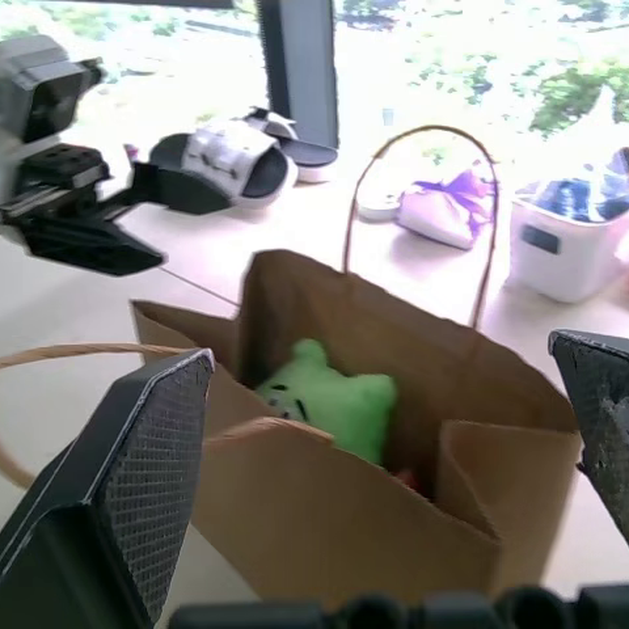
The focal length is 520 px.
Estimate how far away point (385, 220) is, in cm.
63.1
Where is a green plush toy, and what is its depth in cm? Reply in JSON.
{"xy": [308, 392], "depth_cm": 26.6}
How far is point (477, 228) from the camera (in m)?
0.59
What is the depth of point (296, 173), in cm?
70.4
